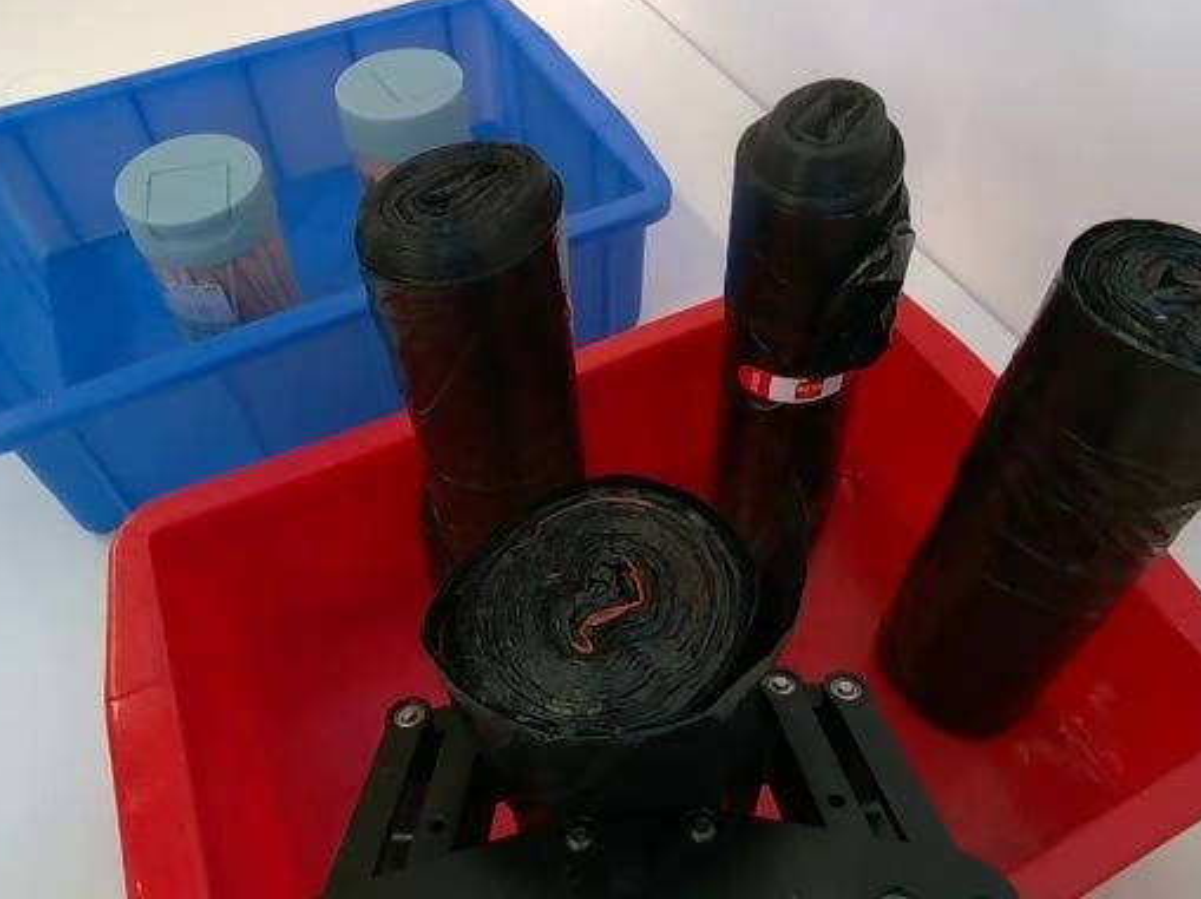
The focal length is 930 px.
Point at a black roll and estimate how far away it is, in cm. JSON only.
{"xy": [1173, 362], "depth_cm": 15.9}
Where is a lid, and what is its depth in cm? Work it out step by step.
Location: (197, 192)
Edge pixels: (131, 230), (262, 170)
Size in pixels = √((262 - 131)² + (230 - 170)²) = 144 px
Actual size ≈ 4.7 cm
Depth = focal length · actual size / size in pixels = 930 · 4.7 / 144 = 30.4 cm
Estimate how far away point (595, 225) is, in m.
0.32
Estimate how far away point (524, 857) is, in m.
0.11
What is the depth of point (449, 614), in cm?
12.9
